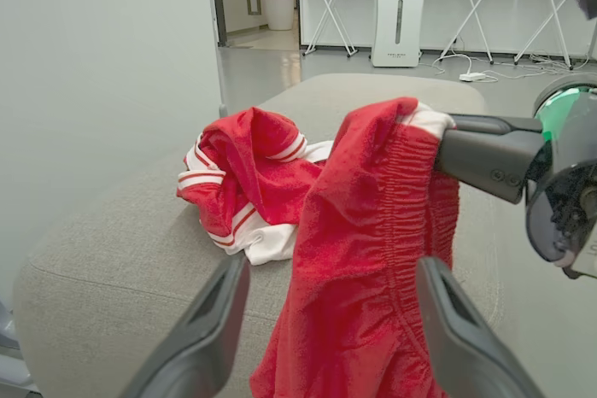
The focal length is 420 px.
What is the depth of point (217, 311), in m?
0.09
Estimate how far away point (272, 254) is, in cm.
38.6
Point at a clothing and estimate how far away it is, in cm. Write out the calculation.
Pixel: (246, 180)
Opposite edges: (222, 248), (272, 112)
Span in pixels = √((272 - 222)² + (248 - 112)²) = 145 px
Actual span ≈ 13.6 cm
Depth = focal length · actual span / span in pixels = 420 · 13.6 / 145 = 39.4 cm
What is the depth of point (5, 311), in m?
0.71
